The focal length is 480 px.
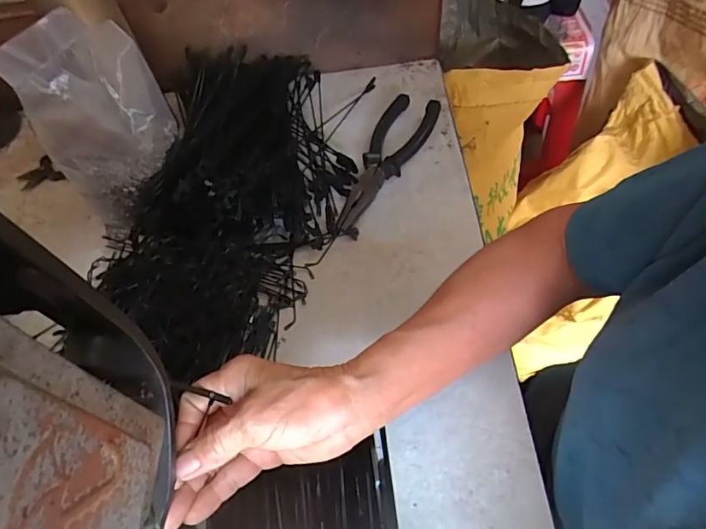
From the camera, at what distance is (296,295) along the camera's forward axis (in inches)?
16.24

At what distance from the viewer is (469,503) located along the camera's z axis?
1.031ft

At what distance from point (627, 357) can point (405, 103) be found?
1.154ft

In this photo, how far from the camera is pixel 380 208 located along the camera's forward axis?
45.4 centimetres

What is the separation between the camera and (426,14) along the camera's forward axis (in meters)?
0.522

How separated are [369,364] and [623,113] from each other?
2.837 ft

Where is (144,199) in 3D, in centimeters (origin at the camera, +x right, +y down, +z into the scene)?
(-18.2, -5.7, 42.1)

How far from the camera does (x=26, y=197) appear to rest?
20.05 inches

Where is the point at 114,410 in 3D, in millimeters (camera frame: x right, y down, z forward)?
(-89, 55, 180)

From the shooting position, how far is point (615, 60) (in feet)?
3.000

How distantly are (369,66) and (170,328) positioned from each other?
14.97 inches

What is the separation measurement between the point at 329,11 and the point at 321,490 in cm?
46.6

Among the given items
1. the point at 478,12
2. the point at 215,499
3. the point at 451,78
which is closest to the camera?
the point at 215,499

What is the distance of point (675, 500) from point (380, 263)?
0.264 metres

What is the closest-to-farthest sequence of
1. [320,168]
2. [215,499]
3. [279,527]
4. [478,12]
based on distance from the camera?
1. [215,499]
2. [279,527]
3. [320,168]
4. [478,12]

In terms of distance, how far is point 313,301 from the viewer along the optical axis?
410 millimetres

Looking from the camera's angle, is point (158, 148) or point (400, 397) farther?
point (158, 148)

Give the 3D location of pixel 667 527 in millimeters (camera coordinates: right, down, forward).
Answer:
(144, 121, 218)

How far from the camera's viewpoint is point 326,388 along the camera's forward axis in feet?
0.882

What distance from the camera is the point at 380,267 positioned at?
1.379 ft

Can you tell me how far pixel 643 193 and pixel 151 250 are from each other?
1.250 feet

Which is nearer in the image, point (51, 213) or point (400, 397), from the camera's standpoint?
point (400, 397)

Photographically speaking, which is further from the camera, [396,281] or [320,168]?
[320,168]
